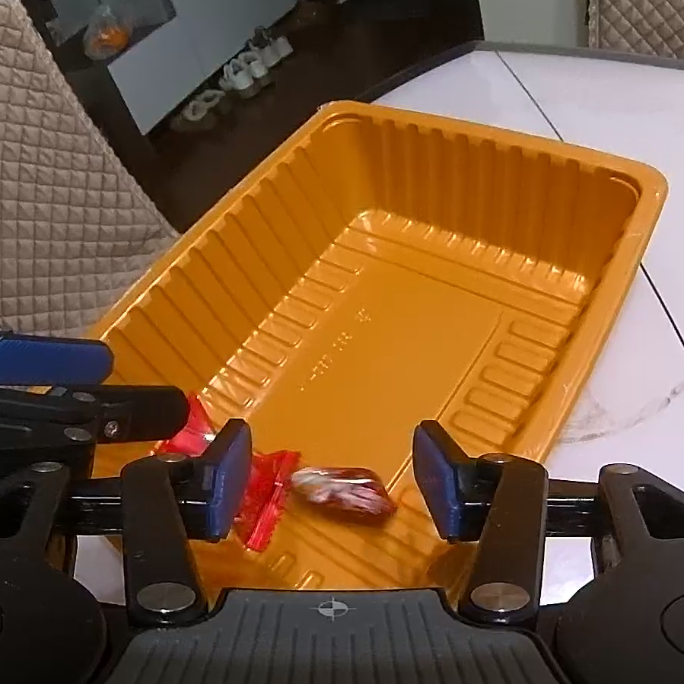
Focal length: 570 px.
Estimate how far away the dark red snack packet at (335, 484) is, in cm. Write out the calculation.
True size ≈ 4.7 cm
Opposite edges: (295, 472), (395, 503)
Size in pixels = √((395 - 295)² + (503 - 472)²) = 105 px
Depth = focal length × true size / size in pixels = 570 × 4.7 / 105 = 25.5 cm
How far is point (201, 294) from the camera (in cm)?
30.2
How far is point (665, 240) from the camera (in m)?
0.297
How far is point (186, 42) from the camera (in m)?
2.054
